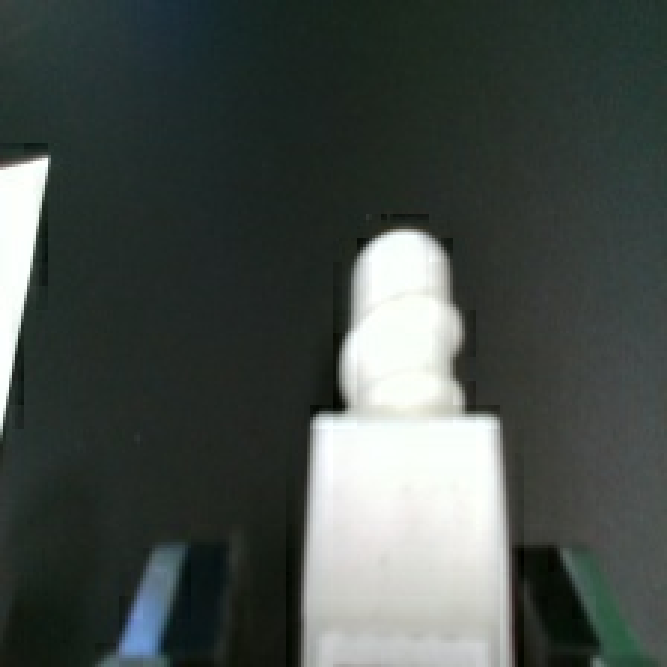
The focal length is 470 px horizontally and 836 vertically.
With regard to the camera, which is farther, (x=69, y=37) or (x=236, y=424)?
(x=69, y=37)

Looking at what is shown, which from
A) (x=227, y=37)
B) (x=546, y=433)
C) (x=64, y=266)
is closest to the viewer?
(x=546, y=433)

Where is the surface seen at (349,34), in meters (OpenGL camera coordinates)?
(0.004, 0.052, -0.147)

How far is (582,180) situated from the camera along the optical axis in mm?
124

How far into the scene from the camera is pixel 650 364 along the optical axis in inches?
4.27

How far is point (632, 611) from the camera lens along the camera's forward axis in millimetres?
94

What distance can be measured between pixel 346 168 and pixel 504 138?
0.044 meters

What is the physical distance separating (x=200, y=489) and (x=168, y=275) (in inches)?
1.46

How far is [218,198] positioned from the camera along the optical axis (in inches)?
5.24

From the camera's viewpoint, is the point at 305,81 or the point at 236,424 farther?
the point at 305,81

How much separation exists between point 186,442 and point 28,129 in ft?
0.284

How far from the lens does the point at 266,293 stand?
12.3 centimetres

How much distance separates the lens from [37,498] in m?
0.111

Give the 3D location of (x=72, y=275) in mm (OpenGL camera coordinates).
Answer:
(-73, 8, -130)

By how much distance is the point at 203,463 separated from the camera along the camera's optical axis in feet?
0.362

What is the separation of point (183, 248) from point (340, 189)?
44 millimetres

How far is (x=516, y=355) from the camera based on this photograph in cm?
11.2

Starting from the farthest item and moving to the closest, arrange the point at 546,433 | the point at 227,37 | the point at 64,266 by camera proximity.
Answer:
1. the point at 227,37
2. the point at 64,266
3. the point at 546,433

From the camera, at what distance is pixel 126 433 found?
114 mm

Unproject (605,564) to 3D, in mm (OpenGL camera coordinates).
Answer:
(55, -27, -97)

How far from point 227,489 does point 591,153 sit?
0.106 meters

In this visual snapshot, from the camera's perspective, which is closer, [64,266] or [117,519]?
[117,519]

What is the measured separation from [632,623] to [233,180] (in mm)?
113
